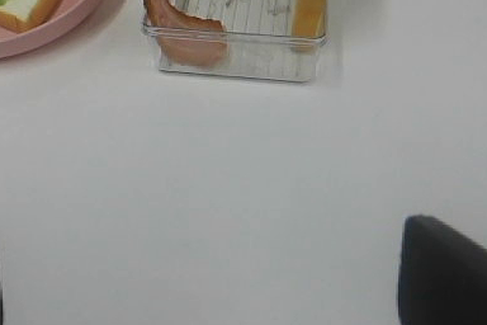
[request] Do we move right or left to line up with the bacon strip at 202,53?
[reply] Should be right.
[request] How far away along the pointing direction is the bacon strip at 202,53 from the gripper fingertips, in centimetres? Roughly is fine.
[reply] 35 centimetres more.
